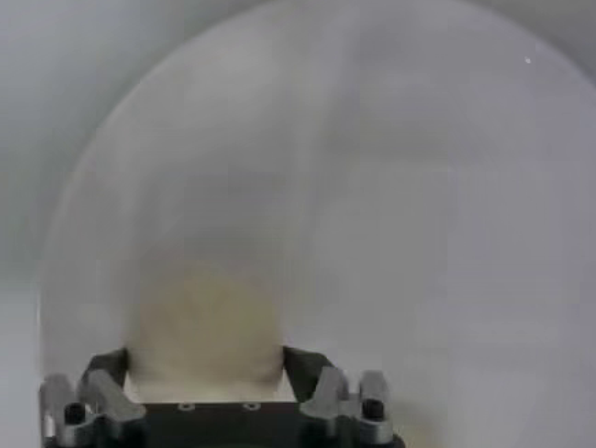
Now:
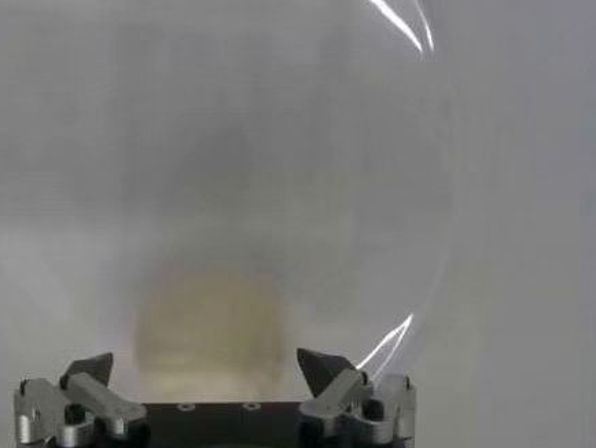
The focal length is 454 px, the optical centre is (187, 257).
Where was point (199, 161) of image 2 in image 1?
[378, 305]
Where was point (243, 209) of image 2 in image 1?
[416, 352]
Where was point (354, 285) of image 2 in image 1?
[522, 432]
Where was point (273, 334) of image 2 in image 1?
out of view
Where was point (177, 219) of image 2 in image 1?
[350, 359]
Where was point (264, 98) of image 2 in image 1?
[450, 245]
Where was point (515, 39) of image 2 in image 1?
out of view
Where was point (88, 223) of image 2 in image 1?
hidden
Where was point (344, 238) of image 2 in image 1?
[515, 385]
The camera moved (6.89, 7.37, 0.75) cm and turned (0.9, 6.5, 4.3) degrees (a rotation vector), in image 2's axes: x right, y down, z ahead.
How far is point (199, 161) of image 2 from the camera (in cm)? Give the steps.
In image 1: (378, 305)
Lens distortion: small
Corrected for the turn = (378, 305) rotated by (-0.9, -6.5, -4.3) degrees = (323, 298)
Shift in y = 298 - 161 = 137 px
Pixels from centre = 298 - 257 = 41 px
Depth = (focal length * move down - pixels from centre * move ahead) / shift = (454 * 7.37 - 41 * 0.75) / 137 = (3345.98 - 30.75) / 137 = 3315.23 / 137 = 24.2 cm
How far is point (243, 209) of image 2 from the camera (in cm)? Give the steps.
In image 1: (416, 352)
Lens distortion: small
Corrected for the turn = (416, 352) rotated by (-0.9, -6.5, -4.3) degrees = (362, 340)
Shift in y = 340 - 209 = 131 px
Pixels from centre = 340 - 257 = 83 px
Depth = (focal length * move down - pixels from centre * move ahead) / shift = (454 * 7.37 - 83 * 0.75) / 131 = (3345.98 - 62.25) / 131 = 3283.73 / 131 = 25.1 cm
